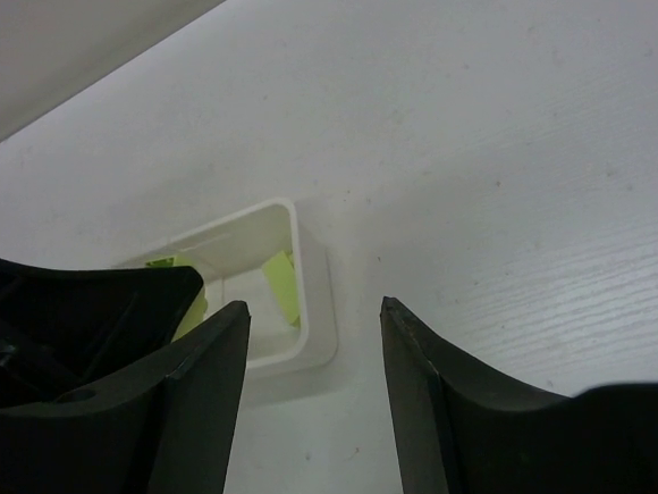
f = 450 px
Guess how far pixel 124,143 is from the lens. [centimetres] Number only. 47.7
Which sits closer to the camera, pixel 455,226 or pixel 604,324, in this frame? pixel 604,324
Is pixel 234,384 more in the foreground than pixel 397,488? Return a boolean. true
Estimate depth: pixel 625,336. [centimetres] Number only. 21.9
